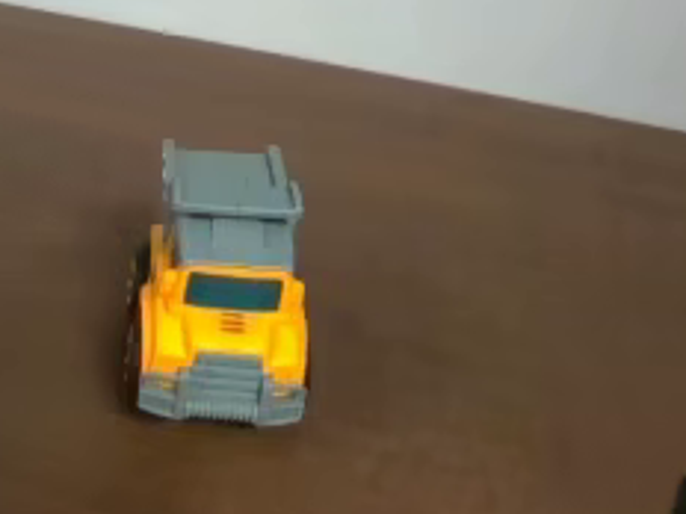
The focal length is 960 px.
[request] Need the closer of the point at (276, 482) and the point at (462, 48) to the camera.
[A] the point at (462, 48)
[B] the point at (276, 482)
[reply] B
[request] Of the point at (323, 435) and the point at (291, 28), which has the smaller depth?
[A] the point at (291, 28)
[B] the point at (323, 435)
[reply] B
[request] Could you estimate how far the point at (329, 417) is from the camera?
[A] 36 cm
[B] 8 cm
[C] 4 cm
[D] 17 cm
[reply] A
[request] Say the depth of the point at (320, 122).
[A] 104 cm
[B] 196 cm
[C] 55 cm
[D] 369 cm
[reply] C
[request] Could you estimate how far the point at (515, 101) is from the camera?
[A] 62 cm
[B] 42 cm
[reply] A
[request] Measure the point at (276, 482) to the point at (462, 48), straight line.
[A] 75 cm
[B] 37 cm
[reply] B
